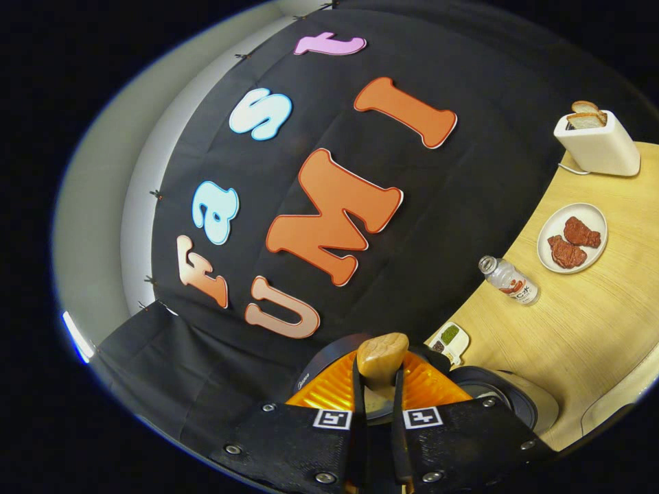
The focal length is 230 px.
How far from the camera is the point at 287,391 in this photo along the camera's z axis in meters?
0.732

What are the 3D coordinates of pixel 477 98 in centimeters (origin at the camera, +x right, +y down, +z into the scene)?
(38.9, -50.6, 38.4)

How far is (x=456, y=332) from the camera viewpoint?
533mm

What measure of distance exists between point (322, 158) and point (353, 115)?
0.533ft

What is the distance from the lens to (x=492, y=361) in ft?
1.118

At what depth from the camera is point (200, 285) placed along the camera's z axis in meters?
0.805

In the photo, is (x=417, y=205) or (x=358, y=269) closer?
(x=417, y=205)

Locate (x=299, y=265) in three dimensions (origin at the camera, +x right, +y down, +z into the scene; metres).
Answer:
(-0.093, 0.065, 0.673)

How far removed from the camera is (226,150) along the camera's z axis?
602 millimetres

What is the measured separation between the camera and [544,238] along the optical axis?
343 mm

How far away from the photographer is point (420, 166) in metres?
0.505

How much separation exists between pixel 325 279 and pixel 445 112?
0.664 m

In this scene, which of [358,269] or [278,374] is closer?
[358,269]

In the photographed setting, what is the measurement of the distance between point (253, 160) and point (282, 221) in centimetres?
23.5

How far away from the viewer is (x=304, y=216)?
2.009 feet

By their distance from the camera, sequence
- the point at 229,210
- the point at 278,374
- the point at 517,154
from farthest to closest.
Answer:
the point at 278,374, the point at 229,210, the point at 517,154

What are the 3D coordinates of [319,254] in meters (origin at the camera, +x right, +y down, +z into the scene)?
(-0.030, 0.024, 0.643)

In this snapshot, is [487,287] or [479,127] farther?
[487,287]

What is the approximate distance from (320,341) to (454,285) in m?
0.551

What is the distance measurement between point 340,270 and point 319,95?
598 mm

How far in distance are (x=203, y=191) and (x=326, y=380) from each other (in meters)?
0.788

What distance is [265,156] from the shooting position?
0.583 meters

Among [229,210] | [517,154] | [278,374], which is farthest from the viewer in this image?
[278,374]
